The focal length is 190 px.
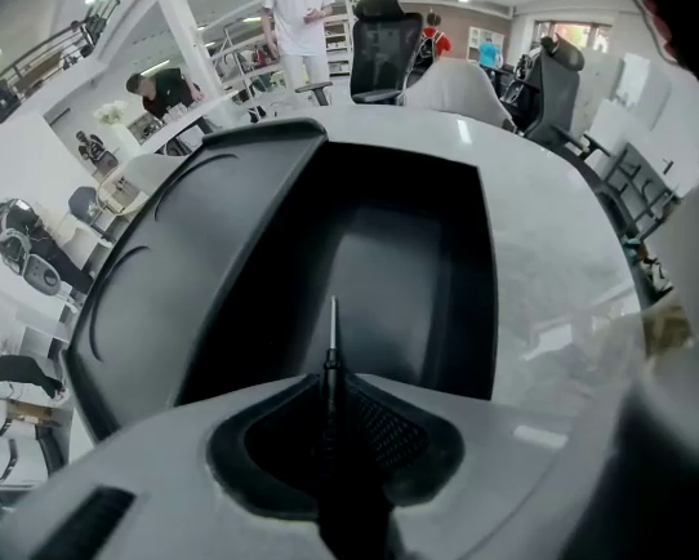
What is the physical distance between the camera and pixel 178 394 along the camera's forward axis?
63 mm

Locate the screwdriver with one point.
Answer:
(334, 334)

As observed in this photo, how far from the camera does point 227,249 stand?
0.093 meters

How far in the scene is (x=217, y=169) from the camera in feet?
0.427

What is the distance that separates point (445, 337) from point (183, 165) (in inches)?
11.16

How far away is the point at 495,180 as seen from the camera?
0.688ft

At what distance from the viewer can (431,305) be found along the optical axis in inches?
5.58

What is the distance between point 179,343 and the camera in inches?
2.85

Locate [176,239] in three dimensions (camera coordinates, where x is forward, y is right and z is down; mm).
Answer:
(102, -117, -28)

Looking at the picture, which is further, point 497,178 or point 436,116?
point 436,116

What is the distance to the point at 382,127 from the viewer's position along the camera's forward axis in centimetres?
28.2

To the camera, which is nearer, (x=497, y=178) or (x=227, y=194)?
(x=227, y=194)

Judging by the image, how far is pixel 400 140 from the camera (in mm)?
258

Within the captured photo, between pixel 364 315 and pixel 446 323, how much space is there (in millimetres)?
61

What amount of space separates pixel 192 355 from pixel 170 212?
0.405 ft

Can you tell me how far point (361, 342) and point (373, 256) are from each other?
70 millimetres

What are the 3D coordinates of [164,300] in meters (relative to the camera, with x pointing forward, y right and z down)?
(0.083, -0.105, 0.011)
